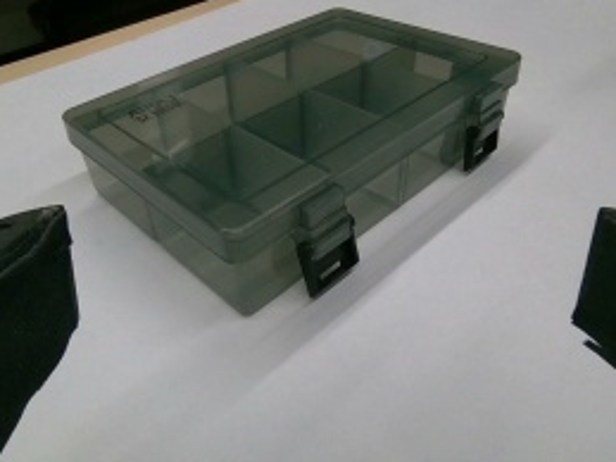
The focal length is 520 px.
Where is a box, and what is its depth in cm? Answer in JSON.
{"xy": [262, 148], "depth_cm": 22.2}
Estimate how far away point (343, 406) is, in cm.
17.1
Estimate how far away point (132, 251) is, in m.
0.237
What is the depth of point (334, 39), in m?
0.344
